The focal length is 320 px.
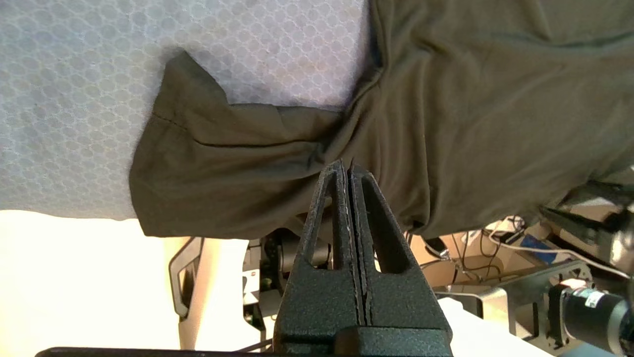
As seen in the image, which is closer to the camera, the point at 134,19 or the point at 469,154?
the point at 134,19

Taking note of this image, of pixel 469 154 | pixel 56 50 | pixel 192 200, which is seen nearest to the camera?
pixel 56 50

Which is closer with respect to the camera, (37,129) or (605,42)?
(37,129)

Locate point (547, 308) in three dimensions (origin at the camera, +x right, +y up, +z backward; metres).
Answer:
(0.367, -0.197, -0.508)

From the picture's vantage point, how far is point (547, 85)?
0.283 meters

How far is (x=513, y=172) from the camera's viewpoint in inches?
12.61

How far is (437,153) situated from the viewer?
272mm

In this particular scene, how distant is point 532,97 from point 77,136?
0.344 m

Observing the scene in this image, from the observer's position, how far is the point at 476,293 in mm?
463

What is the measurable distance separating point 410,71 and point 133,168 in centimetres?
19.5

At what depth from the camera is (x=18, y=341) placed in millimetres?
730

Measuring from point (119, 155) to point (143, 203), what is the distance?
0.037 m

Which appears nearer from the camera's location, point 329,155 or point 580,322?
point 329,155

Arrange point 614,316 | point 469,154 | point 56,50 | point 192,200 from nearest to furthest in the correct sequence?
point 56,50 → point 192,200 → point 469,154 → point 614,316

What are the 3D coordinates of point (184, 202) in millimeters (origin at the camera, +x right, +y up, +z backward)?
(-90, -12, -219)

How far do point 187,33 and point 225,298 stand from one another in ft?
1.986

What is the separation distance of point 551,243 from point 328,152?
4.564 ft

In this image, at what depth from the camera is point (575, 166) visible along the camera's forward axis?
356 millimetres

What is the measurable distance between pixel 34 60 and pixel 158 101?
2.26 inches

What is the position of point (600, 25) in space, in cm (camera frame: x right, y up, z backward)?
(24.4, 13.7, -27.5)

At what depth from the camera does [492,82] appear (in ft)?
0.827

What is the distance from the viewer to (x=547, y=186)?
0.358 m

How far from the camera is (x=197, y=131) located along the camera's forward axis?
17.6cm
